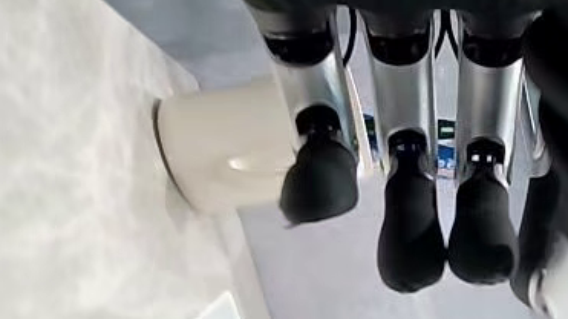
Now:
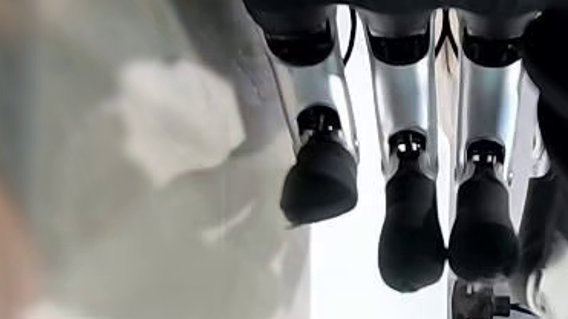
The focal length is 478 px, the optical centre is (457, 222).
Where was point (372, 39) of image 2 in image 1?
on the gripper
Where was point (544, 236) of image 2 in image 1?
on the gripper
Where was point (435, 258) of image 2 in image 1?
on the gripper
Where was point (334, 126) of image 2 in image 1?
on the gripper
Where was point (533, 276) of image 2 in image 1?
on the gripper
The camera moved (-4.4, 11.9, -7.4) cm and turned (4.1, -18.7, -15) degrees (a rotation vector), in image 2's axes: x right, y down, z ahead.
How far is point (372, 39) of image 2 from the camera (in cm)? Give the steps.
Same point in image 1: it moves with the camera, so can't triangulate
Estimated depth: about 11.5 cm
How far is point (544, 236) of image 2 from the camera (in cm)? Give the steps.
Same point in image 1: it moves with the camera, so can't triangulate
Estimated depth: about 9.6 cm
